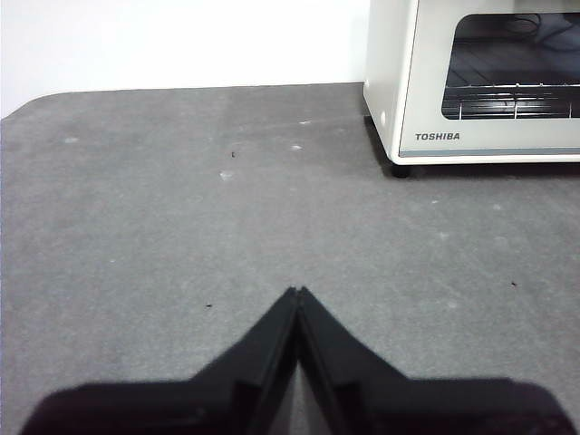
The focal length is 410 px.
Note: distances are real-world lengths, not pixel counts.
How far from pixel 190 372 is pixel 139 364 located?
32 millimetres

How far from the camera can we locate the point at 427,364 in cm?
23.8

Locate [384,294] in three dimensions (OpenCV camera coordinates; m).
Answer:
(0.061, 0.053, 0.285)

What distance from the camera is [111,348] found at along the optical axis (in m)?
0.251

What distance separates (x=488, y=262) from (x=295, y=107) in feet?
1.235

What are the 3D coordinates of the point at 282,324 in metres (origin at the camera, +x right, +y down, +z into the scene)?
(-0.004, 0.027, 0.102)

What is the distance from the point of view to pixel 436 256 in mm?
320

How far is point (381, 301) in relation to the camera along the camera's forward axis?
28.0cm

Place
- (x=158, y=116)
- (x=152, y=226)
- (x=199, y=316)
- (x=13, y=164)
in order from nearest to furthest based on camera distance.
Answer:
(x=199, y=316) < (x=152, y=226) < (x=13, y=164) < (x=158, y=116)

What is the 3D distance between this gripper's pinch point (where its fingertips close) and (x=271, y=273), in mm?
183

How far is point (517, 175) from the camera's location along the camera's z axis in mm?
423

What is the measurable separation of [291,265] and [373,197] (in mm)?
124

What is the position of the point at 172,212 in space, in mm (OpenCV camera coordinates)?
(-113, -5, 374)

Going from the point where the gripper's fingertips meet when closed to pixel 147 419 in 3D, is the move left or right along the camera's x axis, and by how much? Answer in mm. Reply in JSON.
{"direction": "left", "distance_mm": 20}

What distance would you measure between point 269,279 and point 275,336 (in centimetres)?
20.4

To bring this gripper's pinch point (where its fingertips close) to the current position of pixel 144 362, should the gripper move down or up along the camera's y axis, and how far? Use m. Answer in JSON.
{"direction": "down", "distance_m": 0.055}

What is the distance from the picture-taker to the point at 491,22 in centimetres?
32.8

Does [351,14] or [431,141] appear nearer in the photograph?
[431,141]

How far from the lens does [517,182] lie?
410 millimetres

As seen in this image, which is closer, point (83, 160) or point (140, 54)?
point (83, 160)

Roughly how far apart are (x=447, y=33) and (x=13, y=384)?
384mm

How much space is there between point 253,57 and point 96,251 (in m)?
0.447

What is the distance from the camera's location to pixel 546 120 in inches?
14.73

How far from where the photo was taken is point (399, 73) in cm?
36.0

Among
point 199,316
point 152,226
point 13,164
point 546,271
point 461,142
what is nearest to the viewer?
point 199,316

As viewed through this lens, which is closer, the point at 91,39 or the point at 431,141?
the point at 431,141

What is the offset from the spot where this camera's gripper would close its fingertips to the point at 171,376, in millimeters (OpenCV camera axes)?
(-72, 60, 111)
